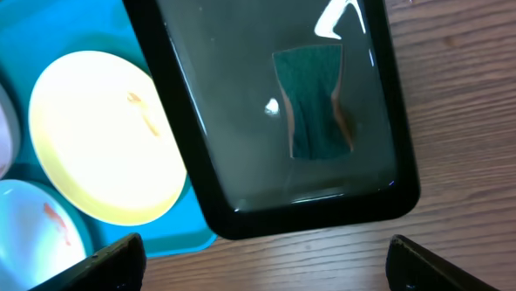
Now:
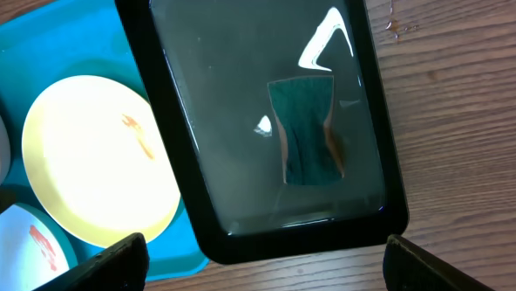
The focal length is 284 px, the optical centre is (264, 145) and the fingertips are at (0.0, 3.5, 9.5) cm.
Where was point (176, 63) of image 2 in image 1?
[178, 36]
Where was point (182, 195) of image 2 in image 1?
[188, 172]
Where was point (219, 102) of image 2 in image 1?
[223, 76]
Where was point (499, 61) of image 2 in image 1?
out of view
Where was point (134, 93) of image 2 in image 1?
[137, 68]
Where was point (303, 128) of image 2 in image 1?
[310, 100]
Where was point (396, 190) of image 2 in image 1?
[407, 164]
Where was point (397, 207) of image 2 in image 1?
[409, 182]
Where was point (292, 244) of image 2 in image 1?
[300, 219]
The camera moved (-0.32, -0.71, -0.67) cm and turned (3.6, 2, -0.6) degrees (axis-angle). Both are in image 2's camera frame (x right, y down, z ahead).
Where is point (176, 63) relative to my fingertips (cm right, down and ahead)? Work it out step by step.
Same point in image 1: (178, 36)
Lens distortion: small
Without the rotation = (178, 36) rotated by (-3.6, -2, 0.6) degrees = (170, 54)
Parallax in y = 54 - 63 = -9 px, too small to triangulate
Depth ≈ 27.0 cm
Right of the camera = (x - centre x) · depth / focal length = (176 - 264) · 27.0 / 284 = -8.4 cm
Down from the camera = (y - centre y) · depth / focal length = (63 - 145) · 27.0 / 284 = -7.8 cm
Offset = (right, down, depth) - fingertips = (-8.4, -7.8, 27.0) - (0.0, 3.5, 9.5) = (-8.4, -11.3, 17.5) cm
Would closing now pinch that exact spot? no
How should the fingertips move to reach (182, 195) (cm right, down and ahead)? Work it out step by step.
Same point in image 1: (188, 172)
Lens distortion: small
Without the rotation = (188, 172) rotated by (-3.6, -2, 0.6) degrees = (176, 190)
Parallax in x = 176 - 182 = -6 px, too small to triangulate
Depth ≈ 26.0 cm
Right of the camera = (x - centre x) · depth / focal length = (182 - 264) · 26.0 / 284 = -7.5 cm
Down from the camera = (y - centre y) · depth / focal length = (195 - 145) · 26.0 / 284 = 4.6 cm
Offset = (right, down, depth) - fingertips = (-7.5, 4.6, 26.0) - (0.0, 3.5, 9.5) = (-7.5, 1.1, 16.5) cm
Would closing now pinch that exact spot? no
